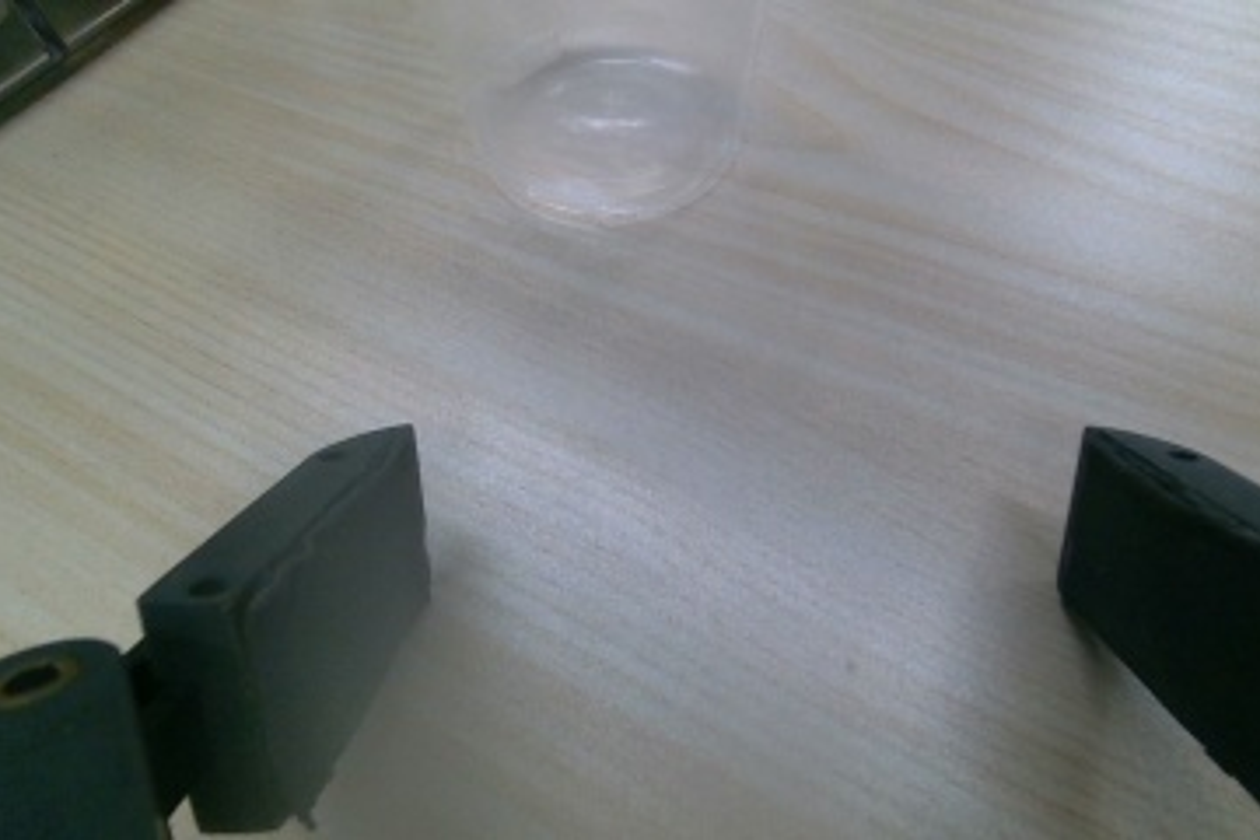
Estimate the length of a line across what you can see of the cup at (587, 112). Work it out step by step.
Real size ≈ 5.4 cm
Opposite edges: (467, 112), (740, 112)
Apparent size = 740 − 467 = 273 px
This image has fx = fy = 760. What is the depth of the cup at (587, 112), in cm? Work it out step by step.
Distance from the camera = focal length × real size / apparent size = 760 × 5.4 / 273 = 15.0 cm
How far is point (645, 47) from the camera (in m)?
0.158
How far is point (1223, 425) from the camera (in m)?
0.117
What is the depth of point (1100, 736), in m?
0.096
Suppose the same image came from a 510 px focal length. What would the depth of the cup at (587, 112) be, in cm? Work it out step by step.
Distance from the camera = focal length × real size / apparent size = 510 × 5.4 / 273 = 10.1 cm
